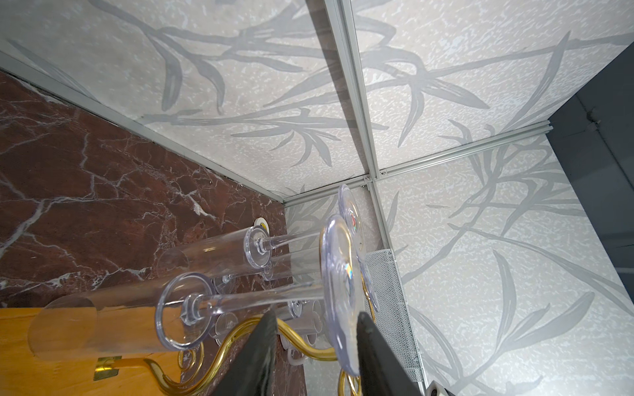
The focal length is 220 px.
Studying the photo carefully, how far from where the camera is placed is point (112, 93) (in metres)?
0.35

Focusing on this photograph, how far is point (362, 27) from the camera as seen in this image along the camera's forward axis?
337 mm

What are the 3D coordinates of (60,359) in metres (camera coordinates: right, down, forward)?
(-0.257, 0.154, 0.223)

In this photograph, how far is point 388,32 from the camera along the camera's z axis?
352 mm

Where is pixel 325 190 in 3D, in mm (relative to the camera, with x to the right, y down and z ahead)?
(40, -25, 923)

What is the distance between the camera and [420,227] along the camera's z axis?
799 mm

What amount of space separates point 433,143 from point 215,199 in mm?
687

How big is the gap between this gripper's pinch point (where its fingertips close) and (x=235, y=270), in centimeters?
17.2

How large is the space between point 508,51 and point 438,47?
0.16 meters

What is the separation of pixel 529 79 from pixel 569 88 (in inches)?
6.69

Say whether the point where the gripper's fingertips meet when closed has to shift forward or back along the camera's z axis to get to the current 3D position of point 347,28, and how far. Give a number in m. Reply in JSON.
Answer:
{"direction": "forward", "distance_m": 0.192}

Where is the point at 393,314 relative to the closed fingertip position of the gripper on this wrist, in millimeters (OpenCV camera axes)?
(248, 304, 616)

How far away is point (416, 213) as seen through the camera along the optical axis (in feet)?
2.67

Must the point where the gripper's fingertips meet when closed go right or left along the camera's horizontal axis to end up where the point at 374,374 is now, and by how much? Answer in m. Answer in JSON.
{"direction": "right", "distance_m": 0.017}

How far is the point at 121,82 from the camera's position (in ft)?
1.12

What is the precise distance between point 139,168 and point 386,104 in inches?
20.14

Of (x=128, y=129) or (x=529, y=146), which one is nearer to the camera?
(x=128, y=129)

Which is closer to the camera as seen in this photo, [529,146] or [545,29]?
[545,29]

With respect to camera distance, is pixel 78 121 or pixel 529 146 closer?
pixel 78 121

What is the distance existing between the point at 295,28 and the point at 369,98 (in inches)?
8.79

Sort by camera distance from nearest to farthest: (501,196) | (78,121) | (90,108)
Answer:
1. (78,121)
2. (90,108)
3. (501,196)

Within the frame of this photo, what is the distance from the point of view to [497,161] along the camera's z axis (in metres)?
0.77

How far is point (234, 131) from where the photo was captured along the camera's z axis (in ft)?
1.65

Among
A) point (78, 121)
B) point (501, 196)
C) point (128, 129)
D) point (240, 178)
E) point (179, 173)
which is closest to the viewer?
point (78, 121)

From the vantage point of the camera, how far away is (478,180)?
2.535ft

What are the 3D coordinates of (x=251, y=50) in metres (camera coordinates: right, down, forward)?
(-0.099, -0.209, 0.338)

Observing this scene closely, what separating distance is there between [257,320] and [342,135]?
1.600ft
